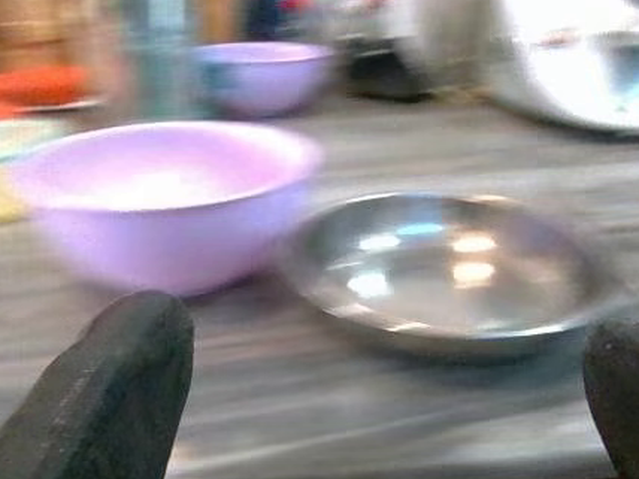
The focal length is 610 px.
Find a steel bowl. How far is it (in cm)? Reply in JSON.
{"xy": [433, 275], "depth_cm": 32.4}
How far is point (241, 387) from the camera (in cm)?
24.8
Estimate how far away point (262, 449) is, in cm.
21.9
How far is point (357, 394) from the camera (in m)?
0.246
